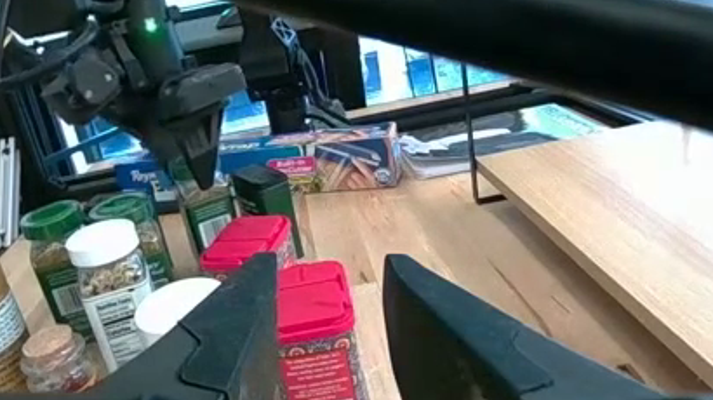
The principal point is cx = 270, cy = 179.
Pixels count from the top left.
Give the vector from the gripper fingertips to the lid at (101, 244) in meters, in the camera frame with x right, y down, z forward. [-0.120, 0.020, 0.235]
